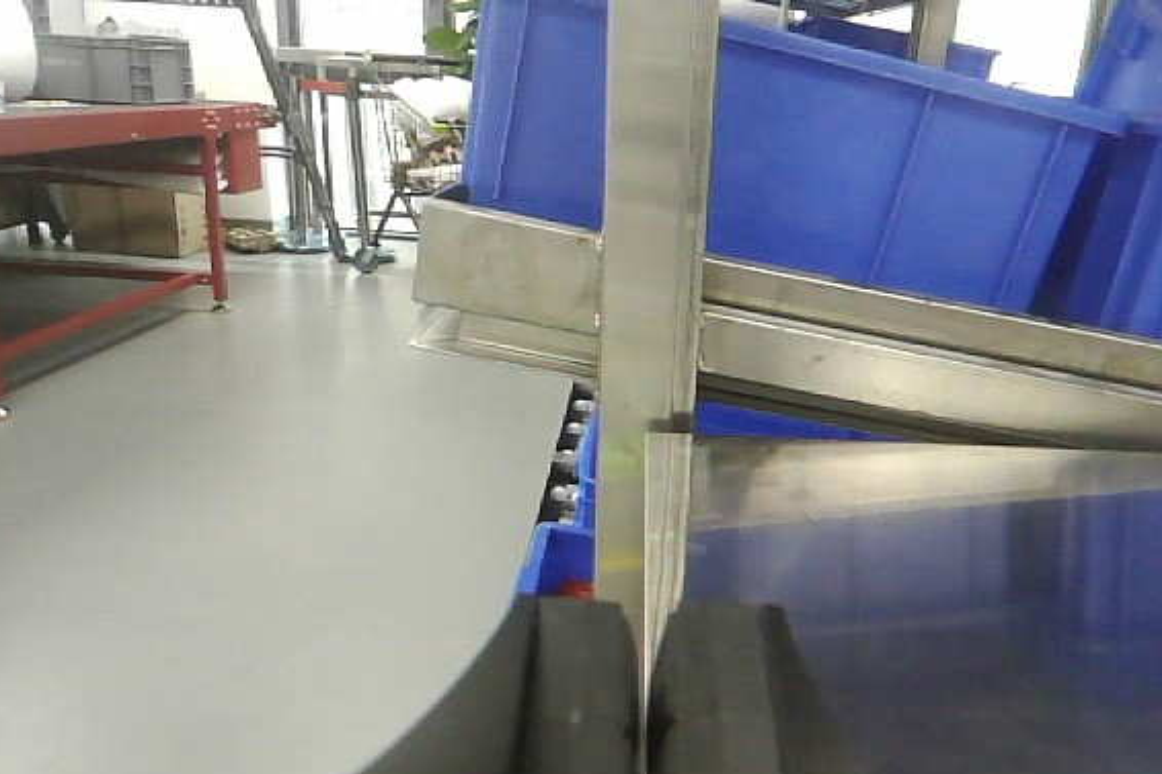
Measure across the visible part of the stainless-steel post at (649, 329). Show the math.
Physical size ≈ 5.9 cm
Endpoints: (603, 328), (699, 331)
Apparent size = √((699 − 603)² + (331 − 328)²) = 96 px
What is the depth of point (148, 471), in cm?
231.6
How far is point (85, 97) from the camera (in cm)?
359.6
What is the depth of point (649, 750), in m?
0.092
